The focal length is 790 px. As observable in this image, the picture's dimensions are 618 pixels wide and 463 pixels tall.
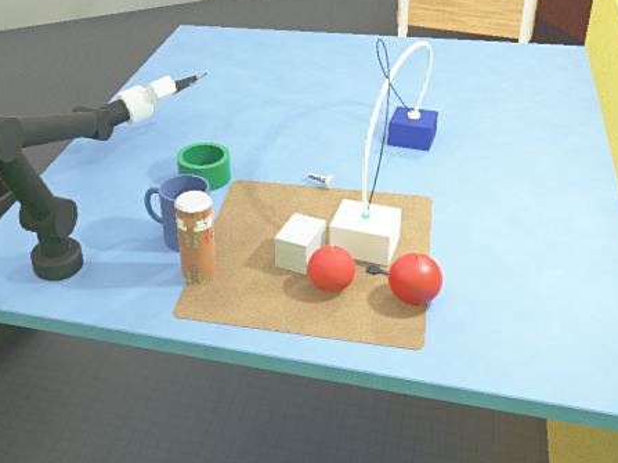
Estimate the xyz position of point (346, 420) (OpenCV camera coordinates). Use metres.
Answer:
(0.085, 0.446, 1.941)

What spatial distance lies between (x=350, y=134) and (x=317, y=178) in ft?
0.664

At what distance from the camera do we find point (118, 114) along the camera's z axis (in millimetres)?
1465

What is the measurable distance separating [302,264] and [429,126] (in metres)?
0.443

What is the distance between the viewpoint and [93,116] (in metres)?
1.407

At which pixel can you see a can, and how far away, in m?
(195, 237), 1.128 m

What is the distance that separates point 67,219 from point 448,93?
913mm

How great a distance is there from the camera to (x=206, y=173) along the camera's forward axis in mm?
1372

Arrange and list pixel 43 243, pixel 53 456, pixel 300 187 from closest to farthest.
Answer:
pixel 43 243
pixel 300 187
pixel 53 456

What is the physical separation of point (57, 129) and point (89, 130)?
18.5 centimetres

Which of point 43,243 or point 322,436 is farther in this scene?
point 322,436

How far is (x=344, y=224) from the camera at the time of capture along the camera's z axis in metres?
1.210

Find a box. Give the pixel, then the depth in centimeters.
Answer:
(299, 242), 117.7 centimeters

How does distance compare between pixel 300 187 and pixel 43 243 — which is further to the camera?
pixel 300 187

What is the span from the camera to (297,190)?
139.7cm

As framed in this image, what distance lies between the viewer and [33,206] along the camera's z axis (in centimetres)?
109.2

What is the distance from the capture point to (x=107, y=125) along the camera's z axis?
145.5 centimetres

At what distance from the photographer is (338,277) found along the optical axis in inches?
44.57

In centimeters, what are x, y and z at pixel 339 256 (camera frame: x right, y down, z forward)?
(4.2, 3.4, 113.8)
